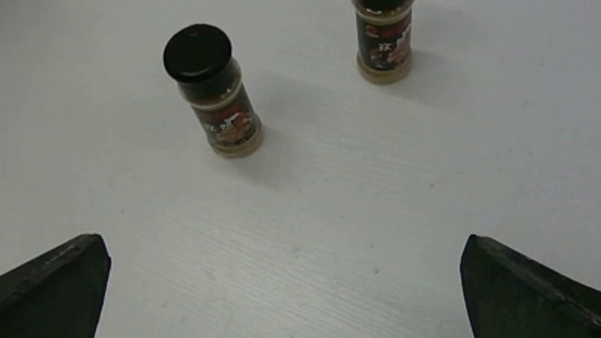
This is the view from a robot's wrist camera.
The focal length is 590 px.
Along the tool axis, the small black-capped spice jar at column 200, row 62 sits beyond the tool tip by 18.1 cm.
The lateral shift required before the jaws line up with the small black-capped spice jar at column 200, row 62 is 4.6 cm left.
